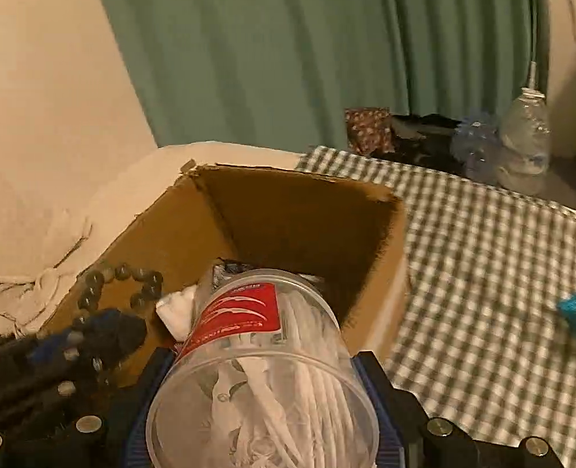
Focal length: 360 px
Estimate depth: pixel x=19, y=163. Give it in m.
The camera is 0.501 m from pixel x=19, y=163.
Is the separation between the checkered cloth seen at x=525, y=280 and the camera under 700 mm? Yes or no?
Yes
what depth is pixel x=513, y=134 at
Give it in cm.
120.7 cm from the camera.
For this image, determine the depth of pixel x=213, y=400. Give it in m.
0.079 m or so.
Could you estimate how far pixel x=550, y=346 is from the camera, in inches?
10.4 in, roughly.
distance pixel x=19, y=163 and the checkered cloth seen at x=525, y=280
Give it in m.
The distance is about 0.782 m.
